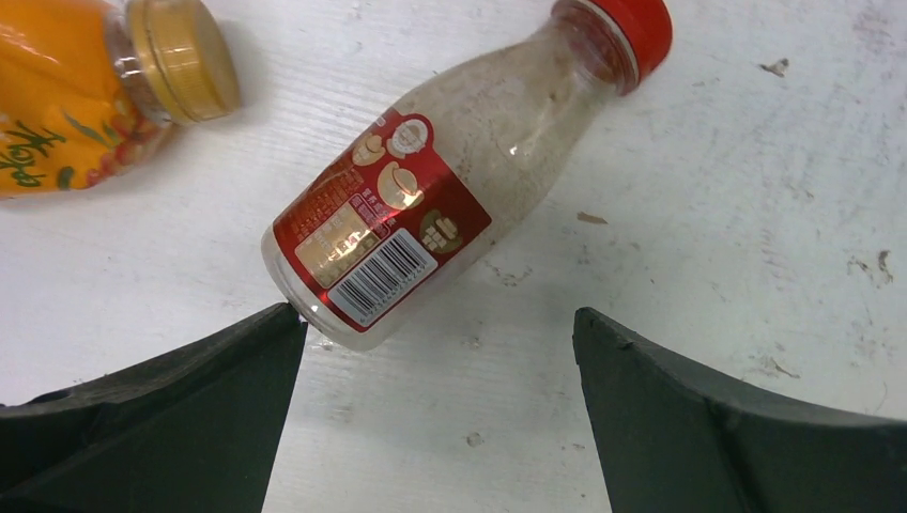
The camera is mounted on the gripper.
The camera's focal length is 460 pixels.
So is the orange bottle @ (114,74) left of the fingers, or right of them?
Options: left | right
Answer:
left
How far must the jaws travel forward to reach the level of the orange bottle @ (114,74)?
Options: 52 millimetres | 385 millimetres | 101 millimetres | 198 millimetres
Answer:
52 millimetres
